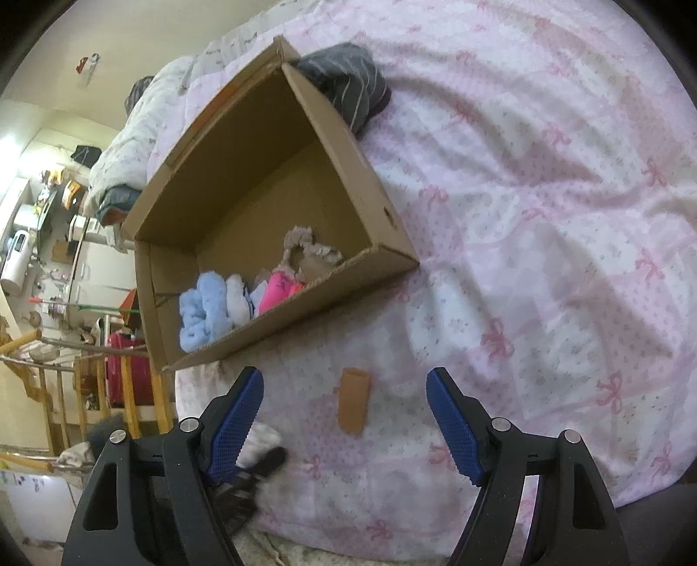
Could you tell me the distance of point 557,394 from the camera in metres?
0.123

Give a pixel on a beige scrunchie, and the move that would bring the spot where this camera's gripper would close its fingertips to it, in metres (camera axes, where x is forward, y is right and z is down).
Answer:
[305,248], offset (0.109, -0.038, -0.085)

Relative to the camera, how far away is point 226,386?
0.958ft

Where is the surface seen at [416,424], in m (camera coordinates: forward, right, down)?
(0.171, 0.050, 0.086)

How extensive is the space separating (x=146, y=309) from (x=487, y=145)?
39.2 cm

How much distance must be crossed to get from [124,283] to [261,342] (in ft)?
9.015

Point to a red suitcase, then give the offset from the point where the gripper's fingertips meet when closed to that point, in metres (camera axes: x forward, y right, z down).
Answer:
(142,379), offset (1.190, -1.324, 0.463)

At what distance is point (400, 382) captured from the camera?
180 mm

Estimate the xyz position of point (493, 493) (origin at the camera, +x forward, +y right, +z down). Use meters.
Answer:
(0.046, 0.037, 0.047)

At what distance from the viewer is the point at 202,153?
20.5cm

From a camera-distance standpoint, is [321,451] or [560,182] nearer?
[560,182]

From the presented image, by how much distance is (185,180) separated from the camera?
22.8 cm

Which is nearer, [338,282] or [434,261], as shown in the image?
[338,282]

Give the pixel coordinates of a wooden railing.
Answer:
[52, 383]

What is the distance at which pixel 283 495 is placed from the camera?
0.216m

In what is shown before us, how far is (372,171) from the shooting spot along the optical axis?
20.9 cm

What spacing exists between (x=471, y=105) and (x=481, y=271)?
15.7 cm

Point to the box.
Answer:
(384,257)

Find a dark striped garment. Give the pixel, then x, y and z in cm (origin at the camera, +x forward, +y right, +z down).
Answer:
(349, 87), at (20.3, 0.3, -21.3)

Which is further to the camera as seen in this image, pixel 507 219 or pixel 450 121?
pixel 450 121

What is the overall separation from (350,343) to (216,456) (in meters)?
0.151

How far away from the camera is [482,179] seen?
177 mm
